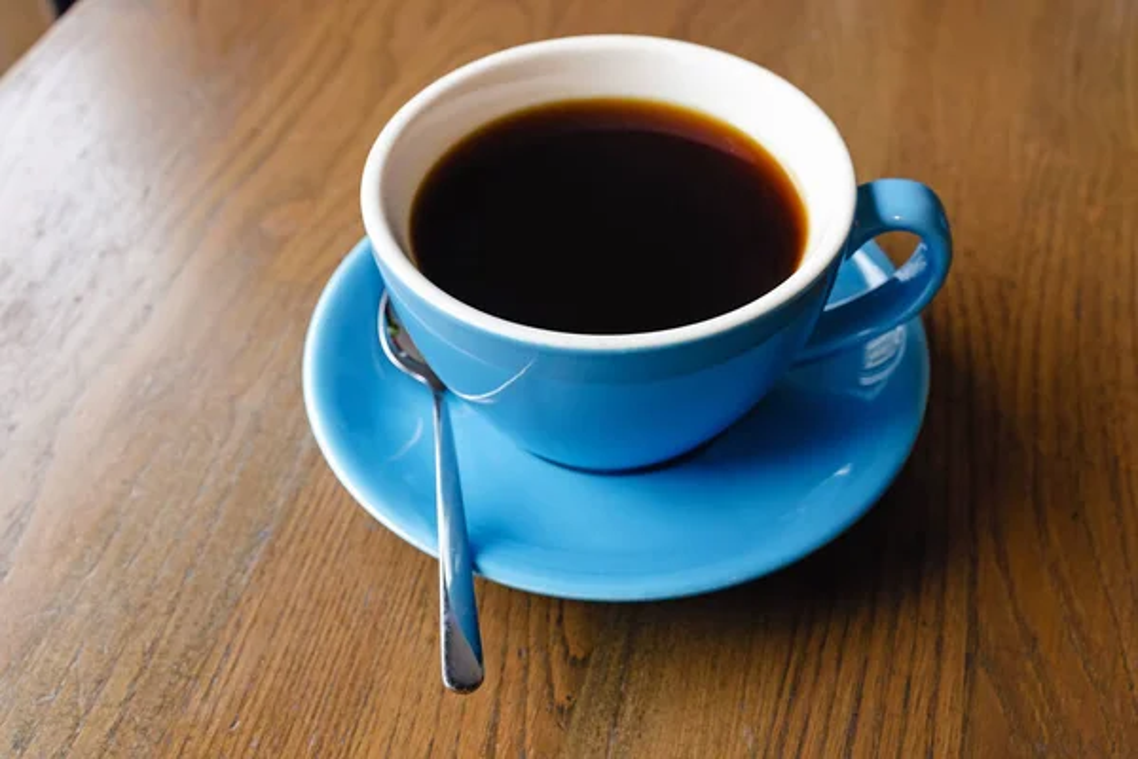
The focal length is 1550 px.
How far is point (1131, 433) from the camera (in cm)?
40.3
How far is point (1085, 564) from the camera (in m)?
0.378
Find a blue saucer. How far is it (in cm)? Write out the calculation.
Pixel: (623, 515)
Edge pixels: (321, 446), (896, 475)
Size in the image = sqrt((896 - 321)^2 + (475 - 446)^2) = 576 px
Physical size ≈ 14.1 cm
Distance from the camera = focal length * physical size / size in the image = 1550 * 14.1 / 576 = 37.9 cm
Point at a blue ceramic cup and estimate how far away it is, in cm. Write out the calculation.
Pixel: (645, 367)
Edge pixels: (372, 247), (947, 264)
Size in the image = sqrt((947 - 372)^2 + (264 - 247)^2) = 575 px
Physical size ≈ 13.4 cm
Distance from the camera = focal length * physical size / size in the image = 1550 * 13.4 / 575 = 36.1 cm
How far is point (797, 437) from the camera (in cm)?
39.1
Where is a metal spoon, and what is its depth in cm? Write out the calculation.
Pixel: (448, 520)
Edge pixels: (384, 293), (471, 691)
Size in the image = sqrt((471 - 384)^2 + (691 - 293)^2) = 407 px
Physical size ≈ 9.2 cm
Distance from the camera = focal length * physical size / size in the image = 1550 * 9.2 / 407 = 35.0 cm
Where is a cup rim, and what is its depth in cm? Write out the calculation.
Pixel: (577, 338)
Edge pixels: (361, 194), (846, 228)
Size in the image = sqrt((846 - 361)^2 + (228 - 194)^2) = 486 px
Physical size ≈ 10.7 cm
Distance from the camera = focal length * physical size / size in the image = 1550 * 10.7 / 486 = 34.1 cm
